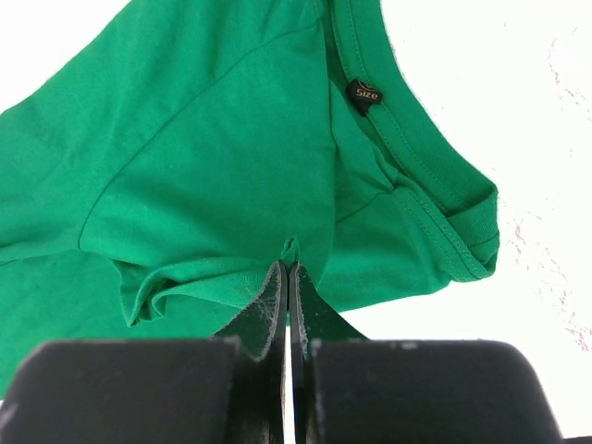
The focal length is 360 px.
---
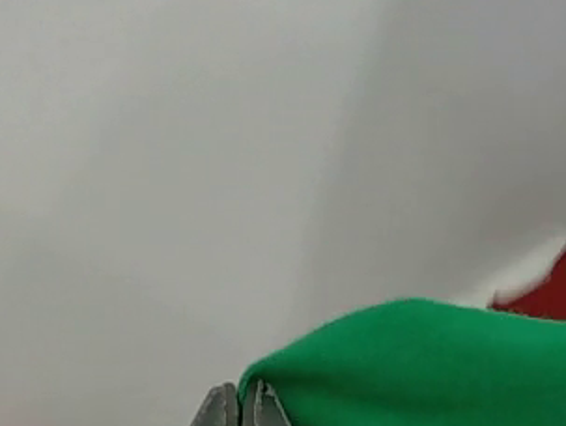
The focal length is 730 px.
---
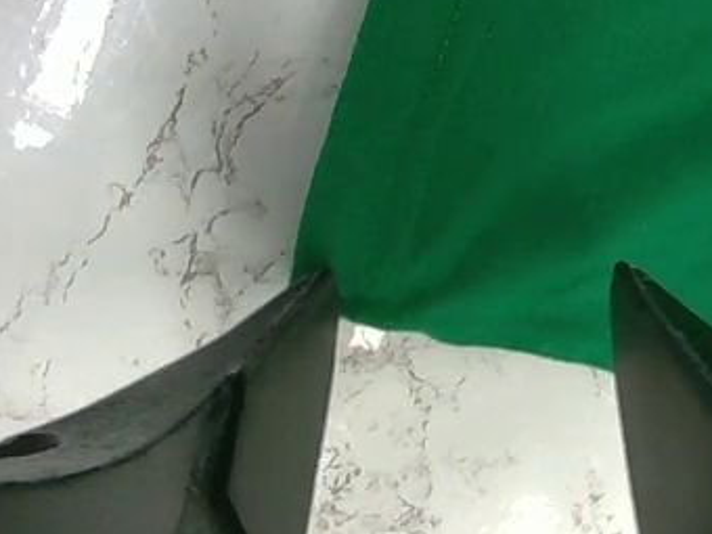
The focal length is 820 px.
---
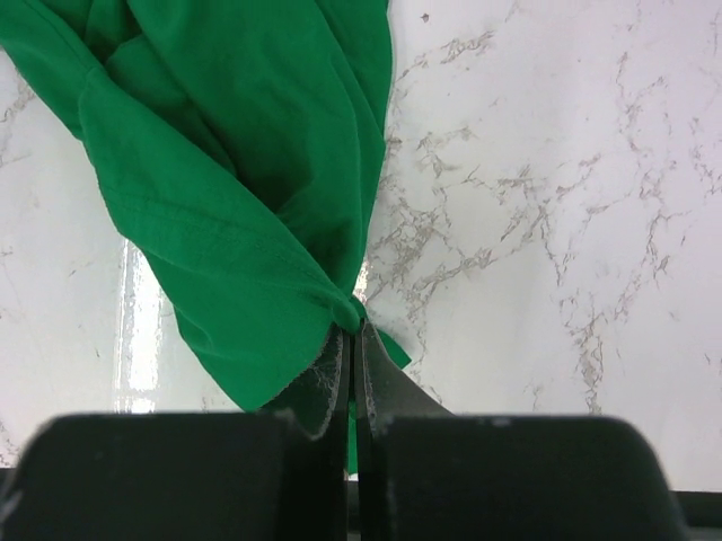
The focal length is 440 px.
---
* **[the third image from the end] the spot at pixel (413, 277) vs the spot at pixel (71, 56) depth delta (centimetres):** 31
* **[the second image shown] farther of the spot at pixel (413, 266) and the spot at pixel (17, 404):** spot at pixel (413, 266)
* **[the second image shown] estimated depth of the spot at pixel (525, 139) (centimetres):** 103
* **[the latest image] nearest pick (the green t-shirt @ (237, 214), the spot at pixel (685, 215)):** green t-shirt @ (237, 214)
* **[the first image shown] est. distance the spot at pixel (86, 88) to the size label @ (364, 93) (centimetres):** 17
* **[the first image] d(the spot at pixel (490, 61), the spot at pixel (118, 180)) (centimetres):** 22
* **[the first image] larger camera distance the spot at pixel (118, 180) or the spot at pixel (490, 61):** spot at pixel (118, 180)
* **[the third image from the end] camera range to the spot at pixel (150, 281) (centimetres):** 79
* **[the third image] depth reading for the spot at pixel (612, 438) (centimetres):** 18
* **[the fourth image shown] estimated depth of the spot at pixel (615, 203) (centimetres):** 31
